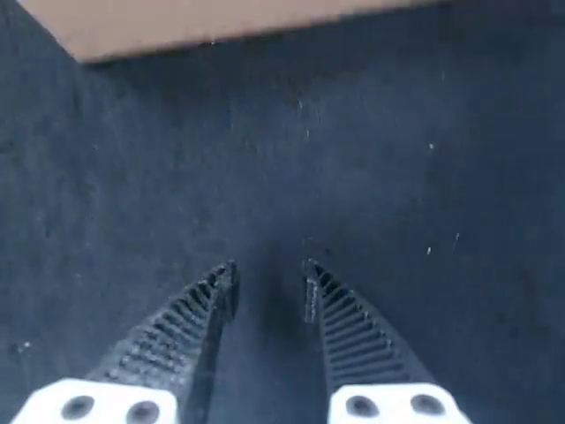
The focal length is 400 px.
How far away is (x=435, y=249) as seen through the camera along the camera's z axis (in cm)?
15.8

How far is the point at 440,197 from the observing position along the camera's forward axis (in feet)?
0.526

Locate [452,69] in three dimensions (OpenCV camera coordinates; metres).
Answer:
(0.072, -0.057, 0.166)

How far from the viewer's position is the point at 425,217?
0.523ft

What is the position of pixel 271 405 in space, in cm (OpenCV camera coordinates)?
(-0.2, 7.6, 15.3)

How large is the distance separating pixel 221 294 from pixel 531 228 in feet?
0.411

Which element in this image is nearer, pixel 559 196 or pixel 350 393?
pixel 350 393

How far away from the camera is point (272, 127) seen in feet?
0.539

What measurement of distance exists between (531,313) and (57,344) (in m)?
0.183

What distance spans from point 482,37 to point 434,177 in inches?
2.47

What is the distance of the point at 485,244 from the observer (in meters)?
0.158

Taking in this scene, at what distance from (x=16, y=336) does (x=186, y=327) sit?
10.3cm

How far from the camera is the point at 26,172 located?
163 millimetres

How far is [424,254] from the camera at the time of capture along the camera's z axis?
0.158 m

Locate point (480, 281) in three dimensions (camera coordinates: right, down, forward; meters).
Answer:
(0.079, 0.029, 0.156)

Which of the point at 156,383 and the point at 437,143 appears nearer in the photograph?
the point at 156,383

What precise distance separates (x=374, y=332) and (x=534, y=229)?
4.02 inches

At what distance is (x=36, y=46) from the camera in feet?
0.552

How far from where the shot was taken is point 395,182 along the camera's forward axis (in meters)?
0.161

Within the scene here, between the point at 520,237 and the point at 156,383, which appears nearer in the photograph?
the point at 156,383

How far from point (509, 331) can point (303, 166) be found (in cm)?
10.2
